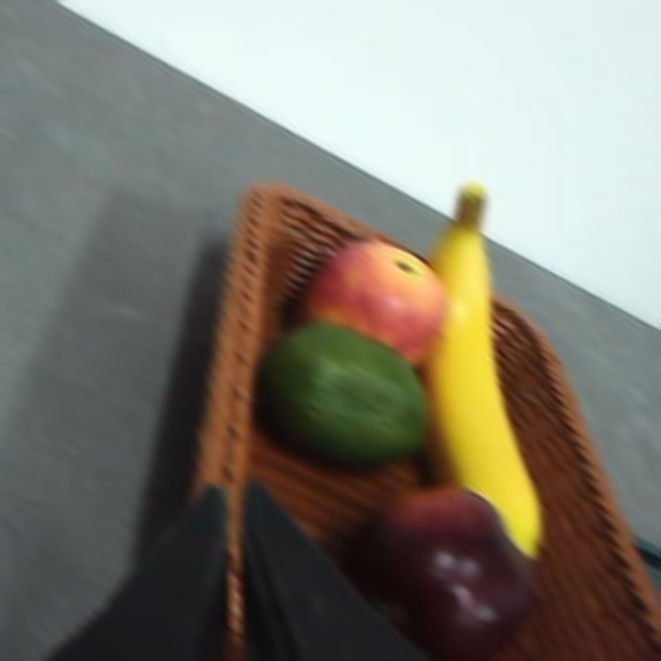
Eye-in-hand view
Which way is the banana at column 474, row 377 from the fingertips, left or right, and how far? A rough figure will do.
0.12 metres to the right
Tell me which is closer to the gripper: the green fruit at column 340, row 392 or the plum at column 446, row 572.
the plum
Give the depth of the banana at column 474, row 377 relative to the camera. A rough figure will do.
0.43 metres
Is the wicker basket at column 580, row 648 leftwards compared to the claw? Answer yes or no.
no
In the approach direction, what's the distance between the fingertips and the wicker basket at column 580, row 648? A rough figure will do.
0.17 metres
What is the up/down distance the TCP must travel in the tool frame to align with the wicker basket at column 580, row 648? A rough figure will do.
0.17 metres down
